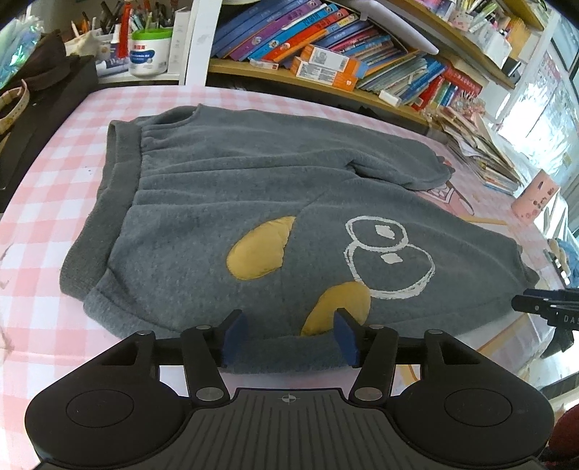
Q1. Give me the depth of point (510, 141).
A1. About 115.1 cm

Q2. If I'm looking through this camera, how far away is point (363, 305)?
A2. About 18.8 cm

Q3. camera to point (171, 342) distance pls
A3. About 8.9 cm

